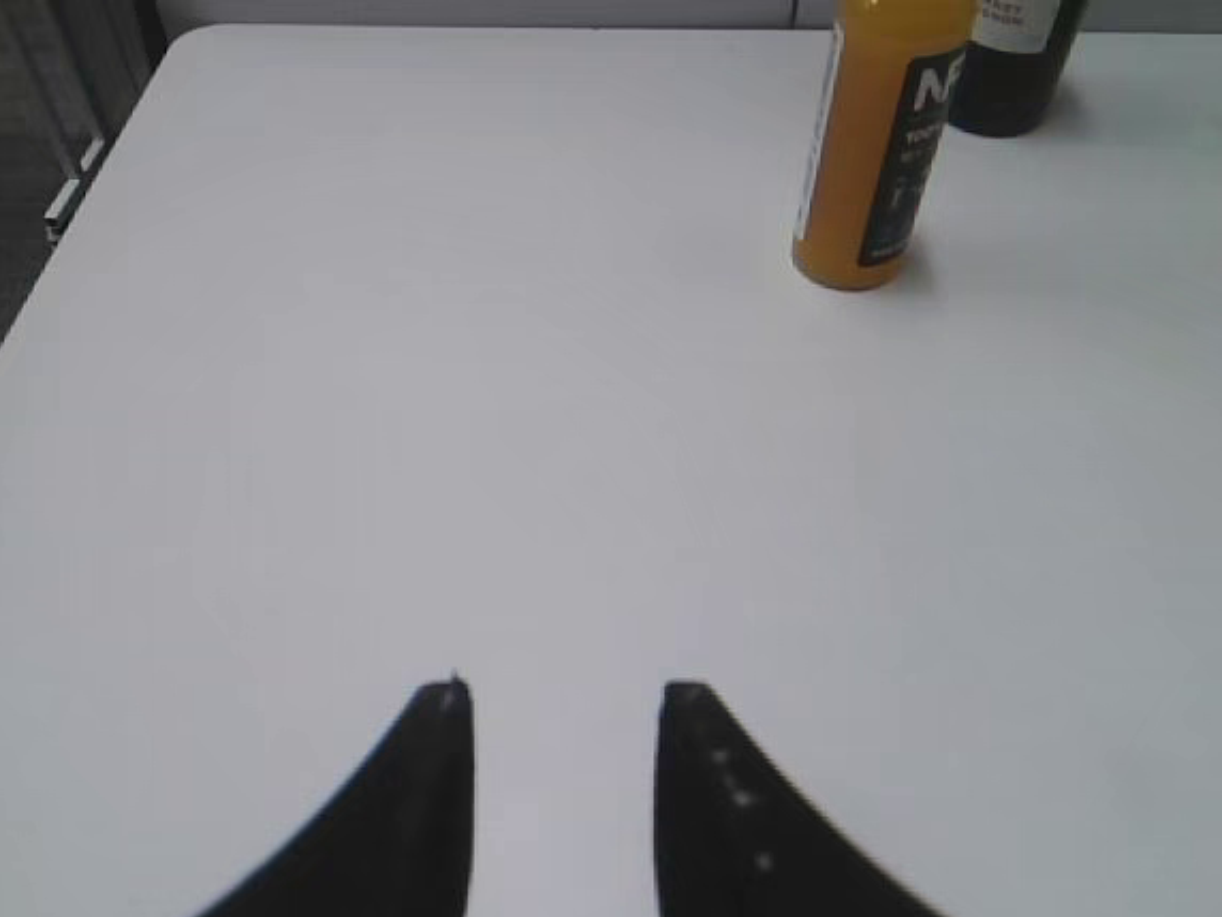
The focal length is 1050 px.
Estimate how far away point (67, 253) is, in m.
0.509
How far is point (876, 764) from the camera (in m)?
0.322
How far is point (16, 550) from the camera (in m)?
0.393
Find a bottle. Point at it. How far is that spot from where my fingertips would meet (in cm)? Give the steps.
Where the fingertips would meet: at (563, 766), depth ~ 12.0 cm
Bottle: at (891, 75), depth ~ 38.3 cm
Ahead = object depth - fingertip depth = 38.3 - 12.0 = 26.3 cm
Right of the fingertips ~ 12.4 cm
Down from the fingertips ~ -18.0 cm
Distance = sqrt(ahead**2 + right**2 + down**2) = sqrt(26.3**2 + 12.4**2 + (-18.0)**2) = 34.2 cm
